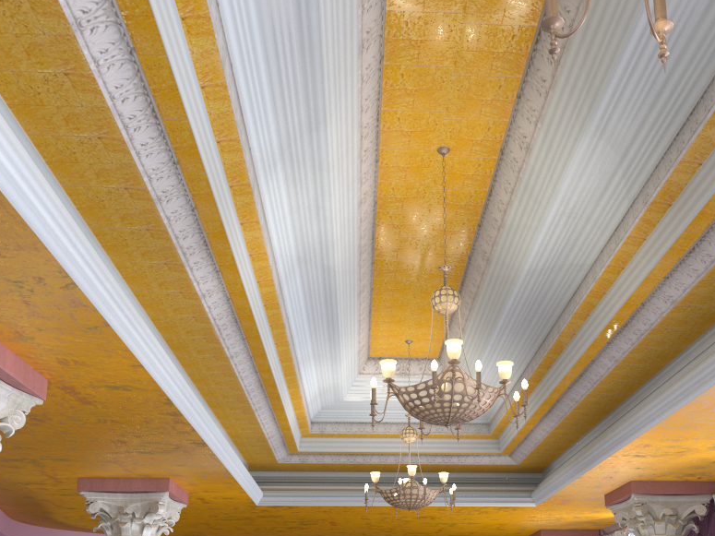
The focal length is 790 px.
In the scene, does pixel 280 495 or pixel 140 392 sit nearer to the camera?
pixel 140 392

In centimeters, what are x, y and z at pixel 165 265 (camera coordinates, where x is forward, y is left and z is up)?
(526, 122, 0)

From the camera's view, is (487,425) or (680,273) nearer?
(680,273)

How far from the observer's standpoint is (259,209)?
536 cm

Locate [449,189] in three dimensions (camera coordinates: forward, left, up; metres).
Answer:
(6.59, -0.74, 0.60)

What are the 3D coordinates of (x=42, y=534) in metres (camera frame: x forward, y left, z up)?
(13.10, 5.39, -4.48)

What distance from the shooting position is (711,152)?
4.53 meters

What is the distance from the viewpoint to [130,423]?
6.74 meters

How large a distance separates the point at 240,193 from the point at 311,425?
6.07 metres

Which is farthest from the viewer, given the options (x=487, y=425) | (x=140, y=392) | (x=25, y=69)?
(x=487, y=425)

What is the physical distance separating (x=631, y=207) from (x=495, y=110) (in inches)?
44.3

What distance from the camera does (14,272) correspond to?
4080mm

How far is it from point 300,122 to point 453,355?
166 centimetres

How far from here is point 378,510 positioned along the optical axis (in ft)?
36.9

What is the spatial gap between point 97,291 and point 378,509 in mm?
7783

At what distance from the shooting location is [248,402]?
8083 millimetres

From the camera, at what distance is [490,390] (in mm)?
5117

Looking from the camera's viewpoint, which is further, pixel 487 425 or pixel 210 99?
pixel 487 425

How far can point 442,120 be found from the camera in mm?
5806

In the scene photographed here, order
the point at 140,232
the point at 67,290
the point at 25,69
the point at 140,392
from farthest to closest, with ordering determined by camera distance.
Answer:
the point at 140,392 > the point at 140,232 > the point at 67,290 > the point at 25,69

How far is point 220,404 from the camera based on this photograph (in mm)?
8158

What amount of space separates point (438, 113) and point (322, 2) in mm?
1686

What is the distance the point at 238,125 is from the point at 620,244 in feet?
8.91
